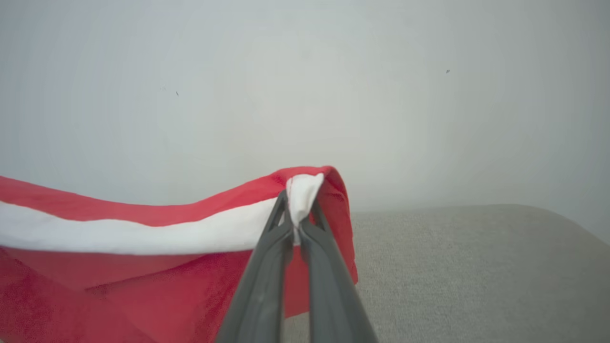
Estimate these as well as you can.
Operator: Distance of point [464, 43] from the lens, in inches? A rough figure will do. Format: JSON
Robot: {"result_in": 16}
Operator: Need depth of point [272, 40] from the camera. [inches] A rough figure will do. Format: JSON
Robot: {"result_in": 18}
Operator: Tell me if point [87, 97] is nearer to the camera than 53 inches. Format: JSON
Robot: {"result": true}
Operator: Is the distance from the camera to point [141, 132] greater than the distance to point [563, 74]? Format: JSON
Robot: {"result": true}
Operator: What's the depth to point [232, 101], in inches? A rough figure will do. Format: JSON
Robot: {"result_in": 21}
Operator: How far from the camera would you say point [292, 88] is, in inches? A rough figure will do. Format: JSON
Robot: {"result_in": 19}
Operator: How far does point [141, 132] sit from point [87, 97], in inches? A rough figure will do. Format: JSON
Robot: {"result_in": 6}
